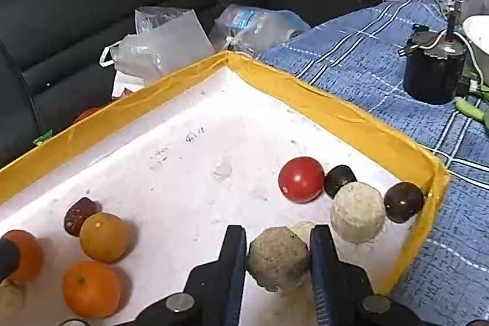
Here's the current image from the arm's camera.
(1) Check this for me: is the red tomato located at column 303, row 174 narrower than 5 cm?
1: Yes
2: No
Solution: 1: Yes
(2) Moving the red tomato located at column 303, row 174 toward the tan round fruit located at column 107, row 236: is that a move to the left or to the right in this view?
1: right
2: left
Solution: 2: left
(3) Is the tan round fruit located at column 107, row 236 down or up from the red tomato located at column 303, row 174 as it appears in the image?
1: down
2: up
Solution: 1: down
